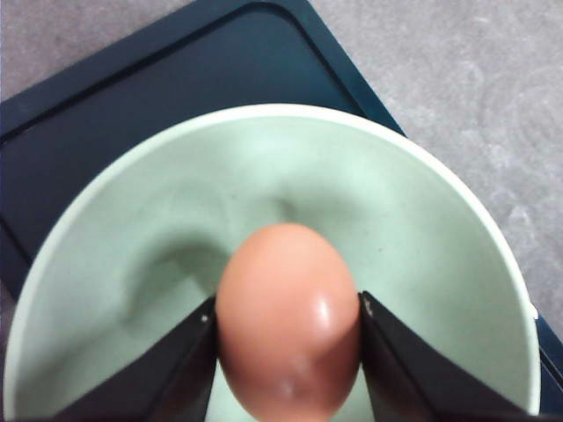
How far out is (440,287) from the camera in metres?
0.135

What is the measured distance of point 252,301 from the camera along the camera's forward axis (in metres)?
0.103

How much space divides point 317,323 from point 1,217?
0.131 m

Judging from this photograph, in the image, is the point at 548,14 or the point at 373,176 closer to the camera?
the point at 373,176

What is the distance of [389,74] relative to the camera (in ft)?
0.625

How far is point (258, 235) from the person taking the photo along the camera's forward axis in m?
0.114

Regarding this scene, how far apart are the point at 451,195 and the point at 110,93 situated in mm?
139

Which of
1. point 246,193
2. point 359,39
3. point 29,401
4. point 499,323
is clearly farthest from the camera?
point 359,39

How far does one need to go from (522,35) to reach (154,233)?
0.669 feet

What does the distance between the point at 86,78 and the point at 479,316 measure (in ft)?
0.559

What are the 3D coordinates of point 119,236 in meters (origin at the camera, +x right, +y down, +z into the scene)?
(-0.051, 0.008, 0.117)

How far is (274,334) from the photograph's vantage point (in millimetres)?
100

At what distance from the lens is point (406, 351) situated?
0.091 meters

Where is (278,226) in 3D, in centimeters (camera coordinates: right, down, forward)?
(-0.4, 0.5, 11.7)

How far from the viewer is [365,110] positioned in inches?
6.99

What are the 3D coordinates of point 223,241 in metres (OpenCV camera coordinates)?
(-0.027, 0.012, 0.152)

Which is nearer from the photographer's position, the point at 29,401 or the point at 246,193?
the point at 29,401

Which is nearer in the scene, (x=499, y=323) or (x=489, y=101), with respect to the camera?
(x=499, y=323)

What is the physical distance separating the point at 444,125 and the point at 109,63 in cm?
15.1

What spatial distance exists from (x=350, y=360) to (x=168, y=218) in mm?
71

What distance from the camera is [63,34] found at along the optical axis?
0.566ft

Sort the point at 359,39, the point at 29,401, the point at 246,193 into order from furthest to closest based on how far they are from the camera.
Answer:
the point at 359,39 > the point at 246,193 > the point at 29,401

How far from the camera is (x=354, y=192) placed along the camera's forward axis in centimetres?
14.1
